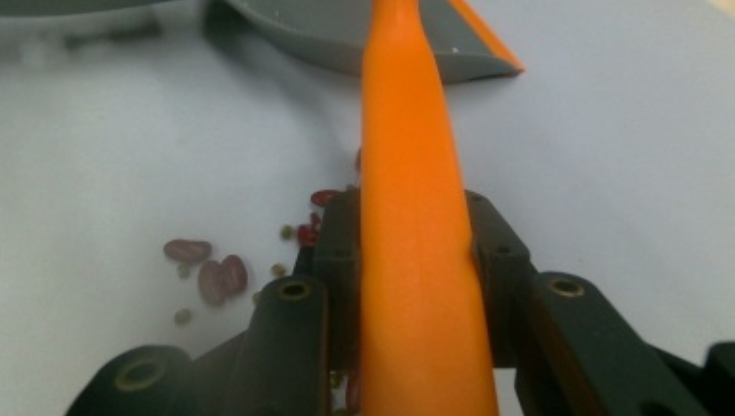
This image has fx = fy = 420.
The estimated depth of the spot at (446, 271) from the camera is 0.079 m.
The spot at (689, 150) has a depth from the camera of 0.209 m.
Of the spot at (292, 35) and the spot at (392, 171), the one in front from the camera's view is the spot at (392, 171).
distance from the spot at (446, 271) to the spot at (292, 35) is roughly 0.147 m
Relative to the camera, the spot at (119, 79) sits at a depth of 0.199 m.
